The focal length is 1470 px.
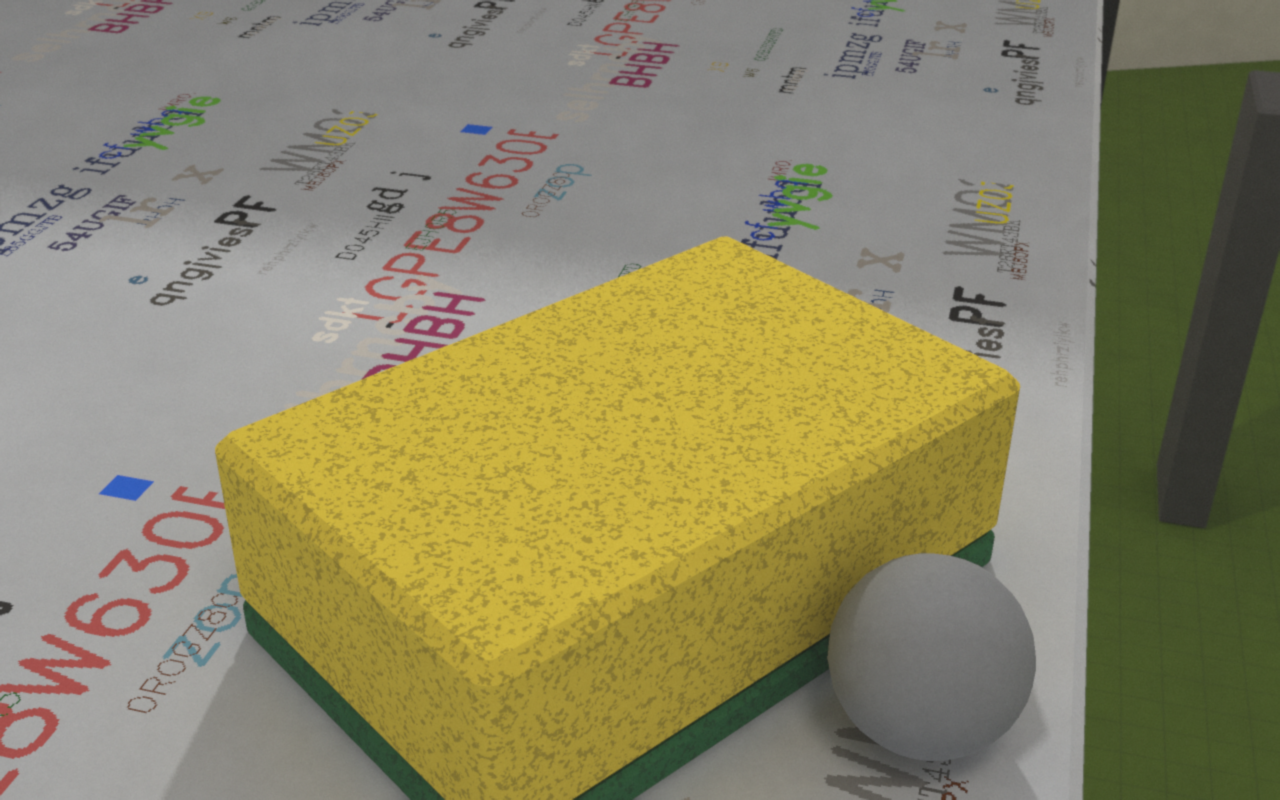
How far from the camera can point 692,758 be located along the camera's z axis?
193 millimetres

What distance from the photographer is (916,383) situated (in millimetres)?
209

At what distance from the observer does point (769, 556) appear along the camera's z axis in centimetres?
18.5

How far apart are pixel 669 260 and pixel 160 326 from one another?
0.367 ft

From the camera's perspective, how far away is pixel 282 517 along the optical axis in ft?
0.609

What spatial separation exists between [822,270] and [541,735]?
6.58 inches

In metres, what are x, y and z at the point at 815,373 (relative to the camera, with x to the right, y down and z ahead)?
(0.025, -0.004, 0.211)

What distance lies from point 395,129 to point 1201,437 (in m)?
1.418

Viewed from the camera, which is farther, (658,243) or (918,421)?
(658,243)

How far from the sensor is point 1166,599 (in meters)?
1.574

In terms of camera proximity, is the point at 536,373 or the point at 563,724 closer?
the point at 563,724

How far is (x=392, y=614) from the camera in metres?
0.170

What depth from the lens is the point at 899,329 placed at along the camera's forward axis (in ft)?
0.729

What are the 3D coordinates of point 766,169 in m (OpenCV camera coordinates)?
(0.031, -0.056, 0.358)

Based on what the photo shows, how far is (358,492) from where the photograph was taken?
186 millimetres

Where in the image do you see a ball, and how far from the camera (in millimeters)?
(932,657), 179 millimeters

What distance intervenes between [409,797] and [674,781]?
0.034 metres
